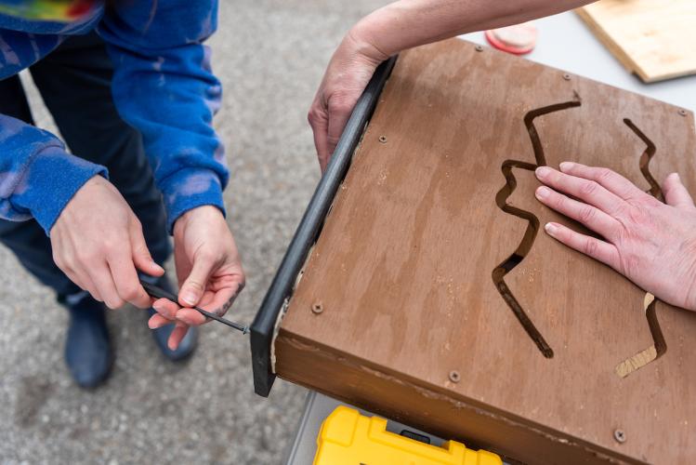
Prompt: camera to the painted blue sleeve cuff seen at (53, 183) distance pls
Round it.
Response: 0.90 m

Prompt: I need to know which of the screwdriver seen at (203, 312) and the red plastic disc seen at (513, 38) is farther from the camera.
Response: the red plastic disc

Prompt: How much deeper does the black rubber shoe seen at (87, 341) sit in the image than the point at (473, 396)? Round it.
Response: 0.67 m

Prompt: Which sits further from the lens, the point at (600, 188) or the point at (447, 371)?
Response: the point at (600, 188)

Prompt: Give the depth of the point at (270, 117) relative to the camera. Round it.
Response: 1.95 m

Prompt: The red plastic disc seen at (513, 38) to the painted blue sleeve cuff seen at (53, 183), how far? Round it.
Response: 0.76 m

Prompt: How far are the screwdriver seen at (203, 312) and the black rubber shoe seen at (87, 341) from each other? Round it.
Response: 0.66 m

